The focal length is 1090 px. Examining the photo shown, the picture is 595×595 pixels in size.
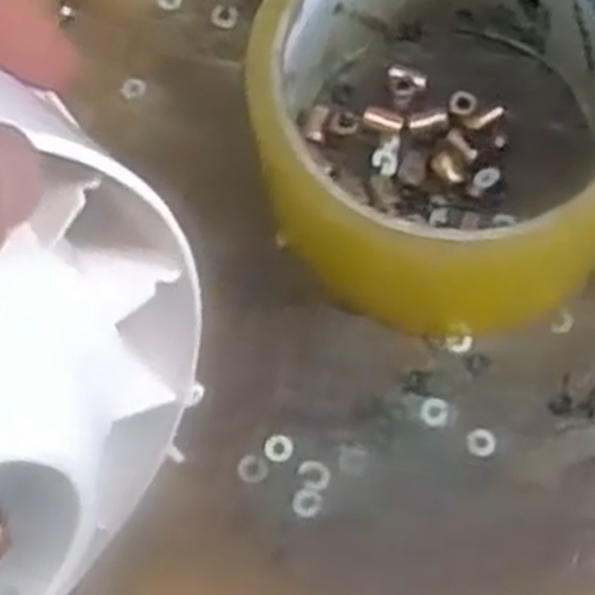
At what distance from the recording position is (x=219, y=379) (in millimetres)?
252

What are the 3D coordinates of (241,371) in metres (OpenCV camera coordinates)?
(-0.013, 0.017, 0.254)

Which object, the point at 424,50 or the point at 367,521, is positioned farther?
the point at 424,50

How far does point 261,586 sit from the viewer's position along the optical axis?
0.235 meters

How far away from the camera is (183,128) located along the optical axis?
278 mm

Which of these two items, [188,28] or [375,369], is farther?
[188,28]

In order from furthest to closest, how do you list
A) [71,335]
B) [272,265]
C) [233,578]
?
[272,265] → [233,578] → [71,335]

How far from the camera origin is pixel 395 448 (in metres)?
0.244

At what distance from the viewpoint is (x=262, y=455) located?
24.5 cm

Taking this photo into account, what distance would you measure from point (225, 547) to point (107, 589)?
2.7cm

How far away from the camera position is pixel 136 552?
0.779 feet

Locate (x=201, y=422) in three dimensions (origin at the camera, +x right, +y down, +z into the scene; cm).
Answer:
(-2.2, 2.8, 24.7)

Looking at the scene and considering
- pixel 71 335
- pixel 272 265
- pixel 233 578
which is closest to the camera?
pixel 71 335

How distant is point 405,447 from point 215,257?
0.215ft

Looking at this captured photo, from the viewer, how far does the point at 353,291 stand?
0.256 metres

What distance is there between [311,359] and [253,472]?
0.030 m

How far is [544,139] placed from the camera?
273 millimetres

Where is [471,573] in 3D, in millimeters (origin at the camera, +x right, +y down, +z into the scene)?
(37, 59, 233)

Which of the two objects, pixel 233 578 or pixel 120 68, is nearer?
pixel 233 578

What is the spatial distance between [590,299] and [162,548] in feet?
0.373

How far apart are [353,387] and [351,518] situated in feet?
0.100

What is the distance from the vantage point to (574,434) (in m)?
0.244
